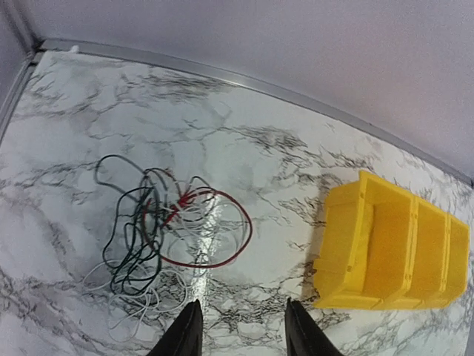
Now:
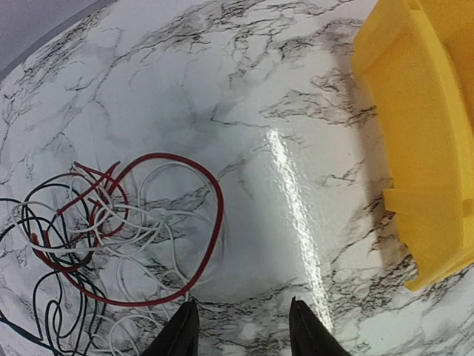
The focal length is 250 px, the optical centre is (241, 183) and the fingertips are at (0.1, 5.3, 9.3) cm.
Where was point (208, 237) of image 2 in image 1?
[232, 246]
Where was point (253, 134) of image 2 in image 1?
[271, 209]
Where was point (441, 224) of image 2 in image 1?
[336, 274]
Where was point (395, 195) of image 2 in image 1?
[319, 262]
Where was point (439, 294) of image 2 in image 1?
[324, 325]
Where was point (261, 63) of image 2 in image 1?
[289, 179]
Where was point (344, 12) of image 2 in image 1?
[334, 171]
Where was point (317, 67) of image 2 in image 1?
[310, 193]
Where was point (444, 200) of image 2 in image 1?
[341, 264]
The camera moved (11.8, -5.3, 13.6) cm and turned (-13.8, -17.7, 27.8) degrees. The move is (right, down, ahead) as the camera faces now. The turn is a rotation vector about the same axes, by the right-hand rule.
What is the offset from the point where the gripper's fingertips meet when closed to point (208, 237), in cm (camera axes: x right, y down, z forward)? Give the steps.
In image 1: (232, 246)
Lens distortion: small
With the camera's turn undone = (232, 246) rotated by (13.8, 17.7, -27.8) degrees = (324, 166)
Disparity in x = 324 - 208 = 116 px
Pixels from centre = 324 - 241 = 83 px
Depth = (focal length * move right - pixels from centre * move ahead) / disparity = (250 * 11.8 - 83 * 13.6) / 116 = (2950 - 1128.8) / 116 = 1821.2 / 116 = 15.7 cm
Right of the camera = (x - centre x) * depth / focal length = (208 - 241) * 15.7 / 250 = -2.1 cm
Down from the camera = (y - centre y) * depth / focal length = (237 - 183) * 15.7 / 250 = 3.4 cm
From the fingertips = (right, down, depth) - fingertips = (-2.1, 3.4, 15.7) - (0.1, 5.3, 9.3) = (-2.2, -1.9, 6.4) cm
If I closed now, would that point be between the fingertips? no
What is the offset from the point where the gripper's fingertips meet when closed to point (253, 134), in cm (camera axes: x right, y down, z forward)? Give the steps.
In image 1: (271, 209)
Lens distortion: small
With the camera's turn undone = (271, 209) rotated by (13.8, 17.7, -27.8) degrees = (348, 111)
Disparity in x = 348 - 253 = 95 px
Pixels from centre = 348 - 241 = 107 px
Depth = (focal length * move right - pixels from centre * move ahead) / disparity = (250 * 11.8 - 107 * 13.6) / 95 = (2950 - 1455.2) / 95 = 1494.8 / 95 = 15.7 cm
Right of the camera = (x - centre x) * depth / focal length = (253 - 241) * 15.7 / 250 = 0.8 cm
Down from the camera = (y - centre y) * depth / focal length = (134 - 183) * 15.7 / 250 = -3.1 cm
From the fingertips = (right, down, depth) - fingertips = (0.8, -3.1, 15.7) - (0.1, 5.3, 9.3) = (0.7, -8.4, 6.4) cm
If I closed now, would that point be between the fingertips? no
